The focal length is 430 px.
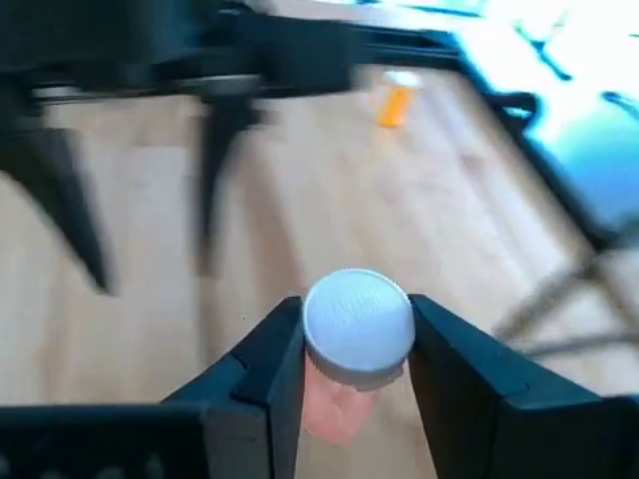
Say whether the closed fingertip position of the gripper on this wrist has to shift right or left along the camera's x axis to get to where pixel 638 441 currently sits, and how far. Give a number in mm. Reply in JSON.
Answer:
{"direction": "right", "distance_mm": 18}

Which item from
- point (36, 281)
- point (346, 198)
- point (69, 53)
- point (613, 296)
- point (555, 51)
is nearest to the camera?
point (69, 53)

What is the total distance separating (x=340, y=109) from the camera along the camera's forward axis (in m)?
0.518

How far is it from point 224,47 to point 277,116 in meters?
0.331

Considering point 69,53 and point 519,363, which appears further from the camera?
point 69,53

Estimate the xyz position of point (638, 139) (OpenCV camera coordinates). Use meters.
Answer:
(1.809, -0.571, 2.432)

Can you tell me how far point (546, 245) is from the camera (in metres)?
0.444

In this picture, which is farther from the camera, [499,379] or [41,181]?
[41,181]

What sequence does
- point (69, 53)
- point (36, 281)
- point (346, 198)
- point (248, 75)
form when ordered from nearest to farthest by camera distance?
point (69, 53) < point (248, 75) < point (36, 281) < point (346, 198)

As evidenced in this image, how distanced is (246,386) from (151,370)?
249 millimetres

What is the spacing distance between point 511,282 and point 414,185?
138 millimetres

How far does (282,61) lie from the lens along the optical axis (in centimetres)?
17.4

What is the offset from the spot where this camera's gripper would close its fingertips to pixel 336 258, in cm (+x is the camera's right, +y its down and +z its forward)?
(0.4, -0.2, 26.4)

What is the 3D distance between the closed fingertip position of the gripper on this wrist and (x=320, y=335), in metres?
0.023

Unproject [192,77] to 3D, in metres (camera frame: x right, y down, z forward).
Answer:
(-0.047, -0.059, 0.158)

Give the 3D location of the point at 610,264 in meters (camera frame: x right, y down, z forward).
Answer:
(0.154, 0.013, 0.227)

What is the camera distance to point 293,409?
3.22 inches

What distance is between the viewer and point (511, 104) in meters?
0.579

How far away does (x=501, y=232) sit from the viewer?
0.443 meters

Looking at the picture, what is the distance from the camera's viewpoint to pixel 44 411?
35 millimetres

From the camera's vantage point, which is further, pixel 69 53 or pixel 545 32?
pixel 545 32

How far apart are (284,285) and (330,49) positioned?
0.205 m

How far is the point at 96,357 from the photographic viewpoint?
27.9cm

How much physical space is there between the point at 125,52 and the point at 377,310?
10.4 centimetres

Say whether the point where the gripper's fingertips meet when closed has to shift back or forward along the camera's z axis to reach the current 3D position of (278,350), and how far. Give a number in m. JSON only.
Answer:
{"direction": "back", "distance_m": 0.034}

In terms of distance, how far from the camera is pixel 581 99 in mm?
2587
